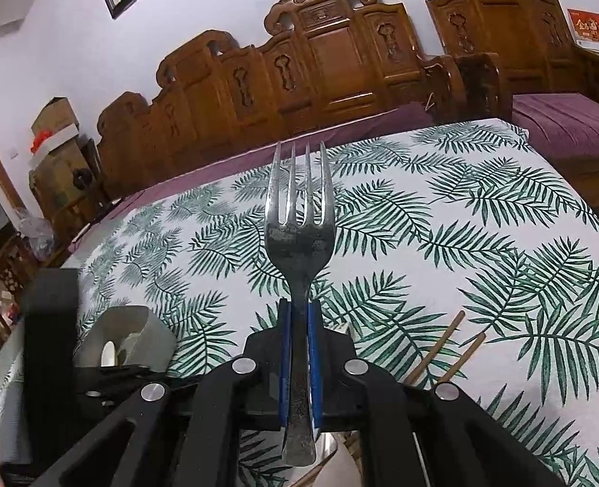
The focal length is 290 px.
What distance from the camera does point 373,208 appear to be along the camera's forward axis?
393 millimetres

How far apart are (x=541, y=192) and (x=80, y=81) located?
8.213 ft

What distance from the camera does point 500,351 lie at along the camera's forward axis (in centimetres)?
17.7

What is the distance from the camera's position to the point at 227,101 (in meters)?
1.297

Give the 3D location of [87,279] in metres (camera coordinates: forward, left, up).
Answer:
(0.598, 0.541, -0.096)

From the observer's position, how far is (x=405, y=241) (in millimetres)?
318

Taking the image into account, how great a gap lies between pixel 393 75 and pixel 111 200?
202.2 centimetres

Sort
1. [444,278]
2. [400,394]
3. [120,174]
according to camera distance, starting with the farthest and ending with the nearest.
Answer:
[120,174] > [444,278] > [400,394]

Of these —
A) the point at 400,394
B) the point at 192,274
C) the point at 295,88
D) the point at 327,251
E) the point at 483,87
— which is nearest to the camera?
the point at 400,394

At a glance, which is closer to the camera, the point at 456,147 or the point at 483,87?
the point at 456,147

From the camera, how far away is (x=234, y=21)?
1.093 meters

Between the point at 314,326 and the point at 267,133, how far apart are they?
133.0cm

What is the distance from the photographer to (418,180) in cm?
40.7

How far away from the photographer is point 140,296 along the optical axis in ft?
1.428

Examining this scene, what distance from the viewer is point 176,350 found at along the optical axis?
12.10 inches

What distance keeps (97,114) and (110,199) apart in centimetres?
65.9

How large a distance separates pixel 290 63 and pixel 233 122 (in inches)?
16.08

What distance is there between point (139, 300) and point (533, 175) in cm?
64.0

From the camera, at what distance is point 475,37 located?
0.820 m

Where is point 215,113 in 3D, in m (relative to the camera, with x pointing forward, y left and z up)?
(1.341, 0.430, 0.658)

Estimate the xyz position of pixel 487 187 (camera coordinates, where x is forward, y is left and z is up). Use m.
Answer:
(0.333, -0.256, 0.074)

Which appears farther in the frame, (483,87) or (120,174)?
(120,174)

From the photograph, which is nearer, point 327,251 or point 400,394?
point 400,394
